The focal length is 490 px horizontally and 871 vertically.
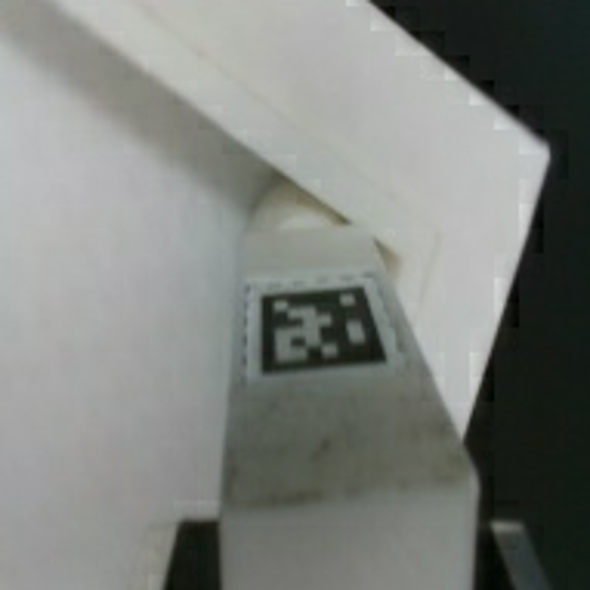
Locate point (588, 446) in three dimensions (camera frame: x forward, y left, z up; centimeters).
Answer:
(16.2, -9.8, -2.8)

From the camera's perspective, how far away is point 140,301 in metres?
0.142

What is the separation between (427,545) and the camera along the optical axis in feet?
0.207

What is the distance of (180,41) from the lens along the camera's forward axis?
10.5cm

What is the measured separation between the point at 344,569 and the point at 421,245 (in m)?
0.064

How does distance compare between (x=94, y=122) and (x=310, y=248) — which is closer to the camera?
(x=310, y=248)

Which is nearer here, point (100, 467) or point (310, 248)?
point (310, 248)

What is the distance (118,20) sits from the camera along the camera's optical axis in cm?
10.3

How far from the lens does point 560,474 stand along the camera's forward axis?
0.163 meters

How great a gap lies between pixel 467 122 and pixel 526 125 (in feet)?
0.130

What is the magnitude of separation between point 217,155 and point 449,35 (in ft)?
0.219

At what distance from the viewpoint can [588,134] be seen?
0.142 m

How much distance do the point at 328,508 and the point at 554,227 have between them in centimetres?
11.7

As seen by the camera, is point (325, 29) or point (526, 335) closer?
point (325, 29)

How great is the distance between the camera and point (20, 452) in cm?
14.8

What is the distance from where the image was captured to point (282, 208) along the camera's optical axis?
0.122 metres

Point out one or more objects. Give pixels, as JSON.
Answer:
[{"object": "held leg", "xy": [328, 421]}]

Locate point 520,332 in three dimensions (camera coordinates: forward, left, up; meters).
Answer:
(0.153, -0.071, -0.007)
